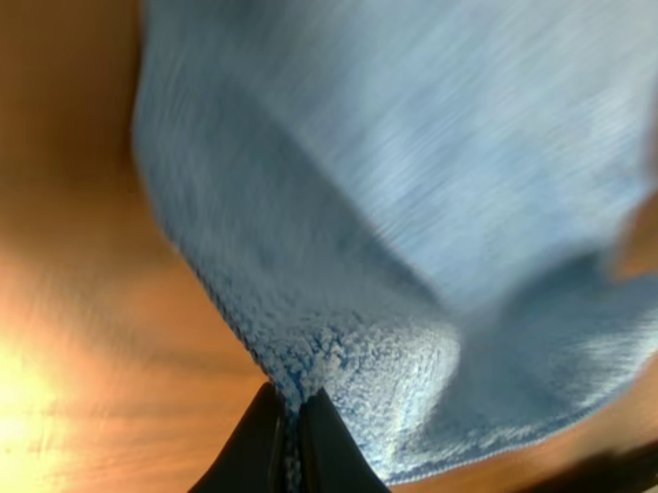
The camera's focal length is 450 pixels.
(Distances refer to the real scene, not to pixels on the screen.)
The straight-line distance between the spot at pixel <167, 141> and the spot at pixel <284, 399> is nine centimetres.
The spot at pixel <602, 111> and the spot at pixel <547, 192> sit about six centimetres from each other.
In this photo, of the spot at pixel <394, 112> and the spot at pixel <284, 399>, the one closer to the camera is the spot at pixel <284, 399>.
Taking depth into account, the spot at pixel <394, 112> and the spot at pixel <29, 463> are eighteen centimetres apart.
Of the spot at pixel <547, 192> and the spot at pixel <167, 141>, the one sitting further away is the spot at pixel <547, 192>.
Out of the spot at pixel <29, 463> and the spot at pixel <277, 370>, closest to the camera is the spot at pixel <277, 370>.
